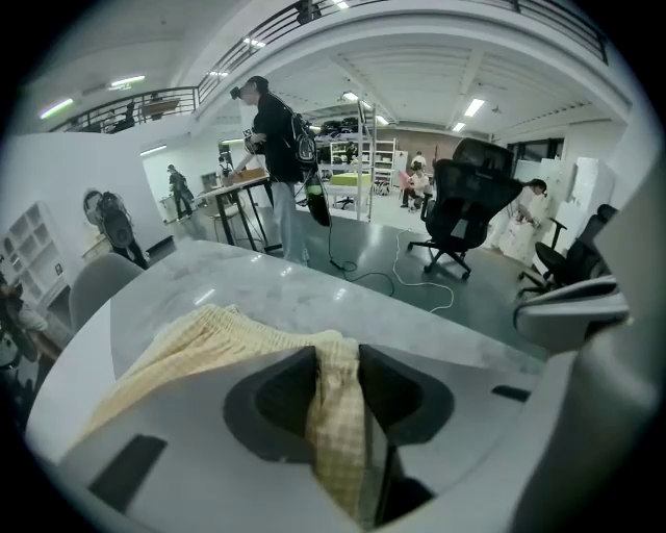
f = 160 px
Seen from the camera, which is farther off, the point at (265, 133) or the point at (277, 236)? The point at (277, 236).
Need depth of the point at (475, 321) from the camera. About 88.3cm.
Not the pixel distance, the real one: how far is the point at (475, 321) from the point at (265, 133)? About 189.5cm.
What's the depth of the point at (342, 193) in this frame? About 223.0cm.
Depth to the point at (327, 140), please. About 177.6cm.
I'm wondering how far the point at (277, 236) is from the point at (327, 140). About 148.4cm.
